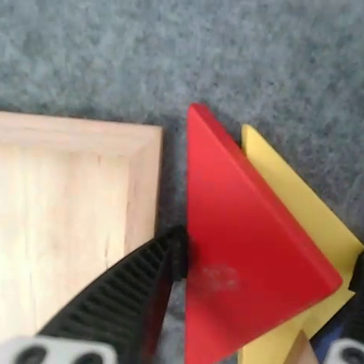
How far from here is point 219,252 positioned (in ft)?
0.367

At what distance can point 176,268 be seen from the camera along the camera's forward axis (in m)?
0.113

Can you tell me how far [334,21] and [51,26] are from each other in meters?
0.093

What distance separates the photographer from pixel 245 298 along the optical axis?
4.36 inches

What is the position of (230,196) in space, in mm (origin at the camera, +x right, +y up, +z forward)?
(15, -5, 106)

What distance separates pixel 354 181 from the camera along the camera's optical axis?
11.9 centimetres

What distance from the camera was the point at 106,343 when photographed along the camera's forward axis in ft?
0.257

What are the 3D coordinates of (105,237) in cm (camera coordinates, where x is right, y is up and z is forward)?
(-2.7, -2.0, 12.5)

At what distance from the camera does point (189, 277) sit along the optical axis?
0.119m

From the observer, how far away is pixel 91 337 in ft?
0.262

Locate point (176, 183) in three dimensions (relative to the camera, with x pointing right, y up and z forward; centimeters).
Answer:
(-0.2, -0.1, 12.1)

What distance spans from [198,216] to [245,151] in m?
0.027

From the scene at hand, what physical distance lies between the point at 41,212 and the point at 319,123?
0.102m

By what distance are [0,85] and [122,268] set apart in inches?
2.92

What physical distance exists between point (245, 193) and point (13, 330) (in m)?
0.097

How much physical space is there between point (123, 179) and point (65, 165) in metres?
0.020

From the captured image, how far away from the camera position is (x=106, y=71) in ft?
0.381

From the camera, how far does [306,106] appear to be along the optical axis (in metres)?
0.116
